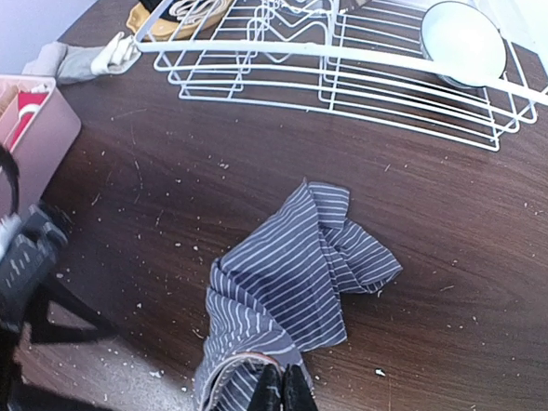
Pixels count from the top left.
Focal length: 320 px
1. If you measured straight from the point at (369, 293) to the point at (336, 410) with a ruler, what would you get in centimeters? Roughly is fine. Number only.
10
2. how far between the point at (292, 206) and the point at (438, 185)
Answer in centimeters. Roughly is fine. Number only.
15
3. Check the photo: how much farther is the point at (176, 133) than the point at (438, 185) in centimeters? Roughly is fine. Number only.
6
